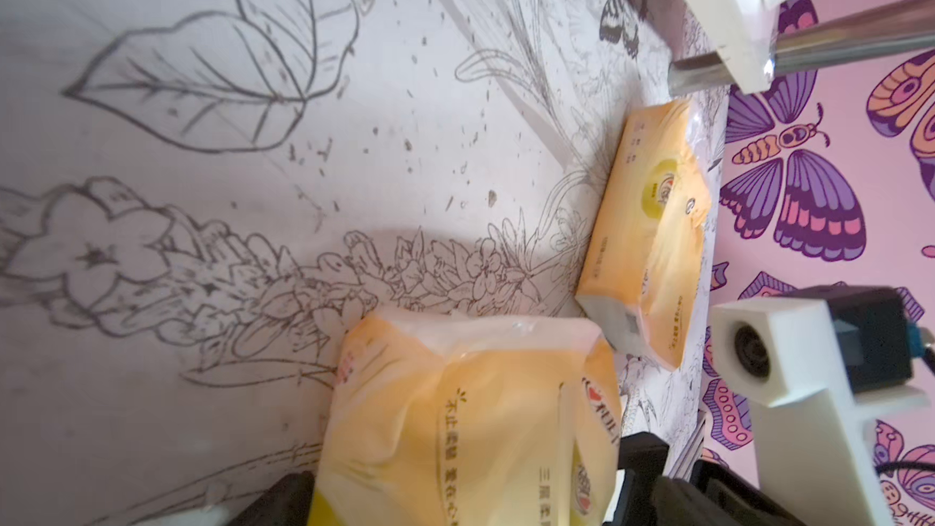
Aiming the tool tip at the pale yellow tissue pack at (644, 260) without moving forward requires 0.079 metres right and 0.020 metres up.
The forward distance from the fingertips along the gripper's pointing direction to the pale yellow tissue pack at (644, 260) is 0.106 metres.
